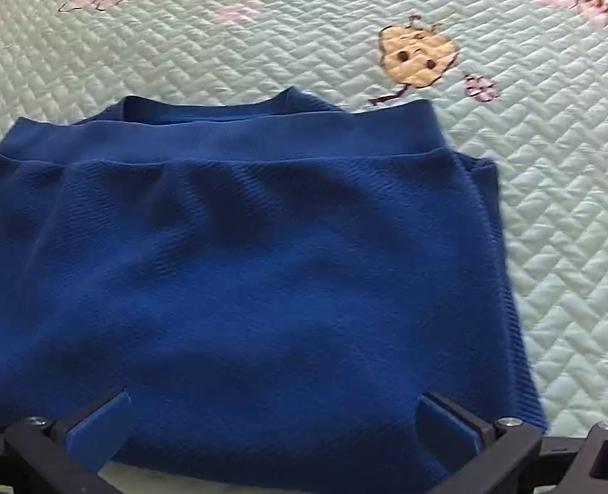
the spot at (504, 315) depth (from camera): 8.9 in
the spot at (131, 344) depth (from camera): 8.9 in
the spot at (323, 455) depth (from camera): 7.6 in
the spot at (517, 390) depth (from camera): 8.2 in
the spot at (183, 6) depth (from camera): 17.5 in
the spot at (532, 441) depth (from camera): 3.2 in
